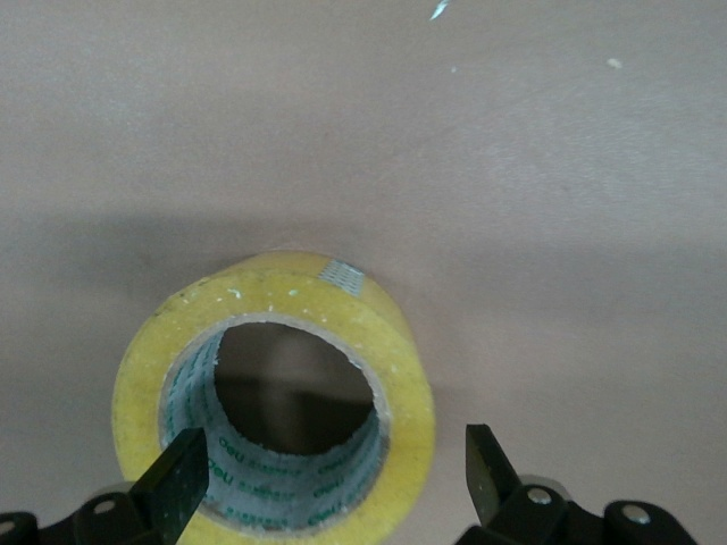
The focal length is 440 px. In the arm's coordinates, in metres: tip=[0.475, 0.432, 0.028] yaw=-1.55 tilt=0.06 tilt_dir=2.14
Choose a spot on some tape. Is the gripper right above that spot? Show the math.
Tape: pixel (347, 494)
Spot straight below the gripper: (343, 406)
Gap right in the picture ≈ 0.005 m
Gap up in the picture ≈ -0.020 m
Picture right, in the arm's axes = (cos(yaw), sin(yaw)) = (cos(-1.55), sin(-1.55)) = (0.021, -1.000)
Picture up, in the arm's axes = (-sin(yaw), cos(yaw)) = (1.000, 0.021)
Move = gap right × picture right + gap up × picture up = 0.005 × (0.021, -1.000) + (-0.020) × (1.000, 0.021) = (-0.020, -0.005) m
New position = tip + move = (0.475, 0.432) + (-0.020, -0.005) = (0.455, 0.427) m
Distance to move = √((-0.020)² + (-0.005)²) = 0.021 m
Lined up (within 0.02 m)? 0.021 ≥ 0.02, so no
